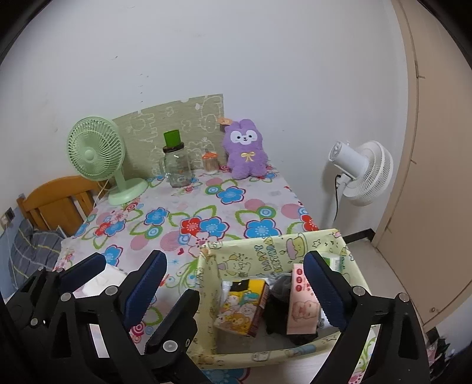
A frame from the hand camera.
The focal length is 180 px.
Tell me if the purple plush toy at 243,139 would slide into a 8 in opening without touching the sides.
=> yes
i need the depth for the white fan at 366,167
Report lengths in inches.
=> ~22.5 in
